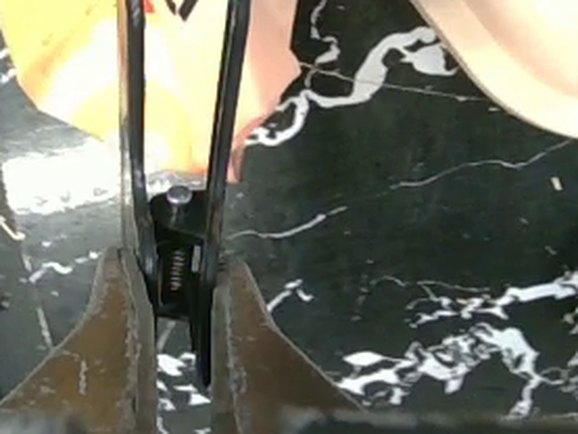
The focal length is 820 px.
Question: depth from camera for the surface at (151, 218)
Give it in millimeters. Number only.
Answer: 139

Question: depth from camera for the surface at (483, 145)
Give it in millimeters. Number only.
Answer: 373

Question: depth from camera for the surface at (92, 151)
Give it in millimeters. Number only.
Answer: 365

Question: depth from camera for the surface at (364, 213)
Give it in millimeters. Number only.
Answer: 375

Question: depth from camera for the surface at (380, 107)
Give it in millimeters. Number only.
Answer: 368

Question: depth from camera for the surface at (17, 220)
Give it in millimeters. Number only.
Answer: 369

